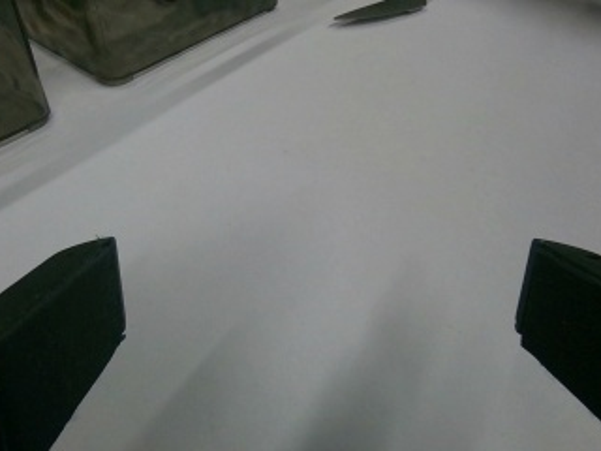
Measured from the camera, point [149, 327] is 13 cm away.
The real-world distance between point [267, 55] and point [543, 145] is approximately 17 cm.
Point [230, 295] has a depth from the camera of 14 cm.
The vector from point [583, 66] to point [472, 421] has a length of 31 cm.
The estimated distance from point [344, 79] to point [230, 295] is 16 cm.
